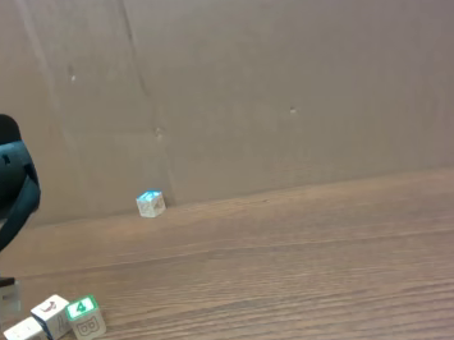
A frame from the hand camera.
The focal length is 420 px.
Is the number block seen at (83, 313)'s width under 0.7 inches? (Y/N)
N.

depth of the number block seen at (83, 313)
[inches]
About 15.6 inches.

